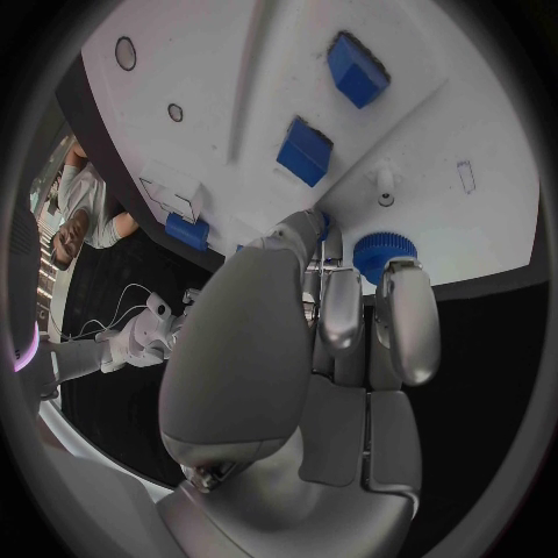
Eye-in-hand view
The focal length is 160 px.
<question>Say whether the round blue gear located at (x=384, y=251) is located less than 2.4 inches from the camera that shot this.</question>
<answer>no</answer>
<question>how far away is the surface at (x=349, y=228) from the camera in this shot</question>
<answer>4.8 inches</answer>
<question>the depth at the surface at (x=156, y=191)?</question>
<answer>5.0 inches</answer>
<question>How far off is the surface at (x=321, y=190) from whoever took this picture?</question>
<answer>3.6 inches</answer>
<question>Depth of the surface at (x=143, y=321) from the viewer?</question>
<answer>10.0 inches</answer>
<question>Depth estimate for the surface at (x=335, y=166), please.</question>
<answer>2.9 inches</answer>
